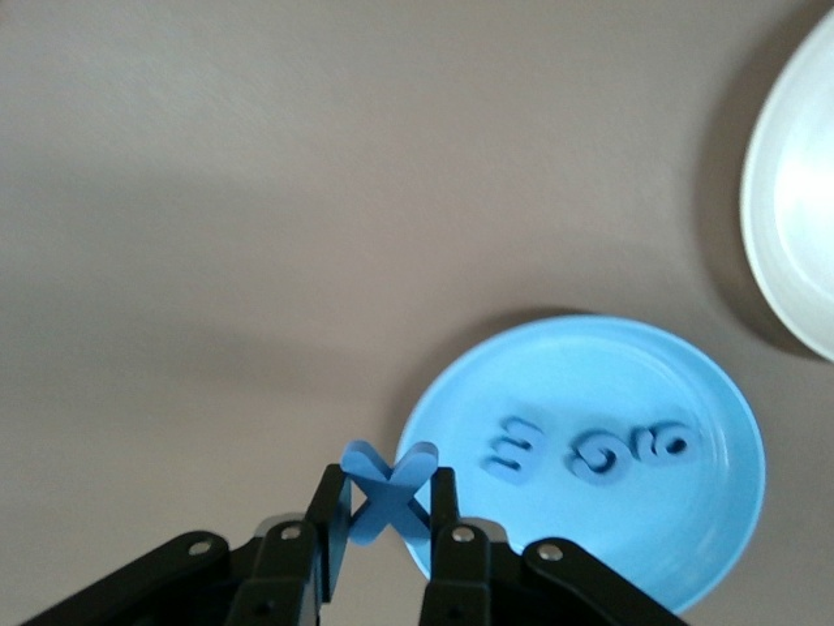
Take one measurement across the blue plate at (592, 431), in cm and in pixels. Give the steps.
Real size ≈ 18.6 cm
Edge pixels: (435, 382), (760, 505)
Size in pixels = √((760 - 435)² + (505 - 382)²) = 347 px
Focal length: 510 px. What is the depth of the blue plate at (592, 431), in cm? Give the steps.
Depth = focal length · real size / size in pixels = 510 · 18.6 / 347 = 27.3 cm
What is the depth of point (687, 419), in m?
0.281
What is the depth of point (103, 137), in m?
0.266
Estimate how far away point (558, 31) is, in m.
0.243
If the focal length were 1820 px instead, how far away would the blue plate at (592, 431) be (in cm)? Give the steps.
Depth = focal length · real size / size in pixels = 1820 · 18.6 / 347 = 97.6 cm
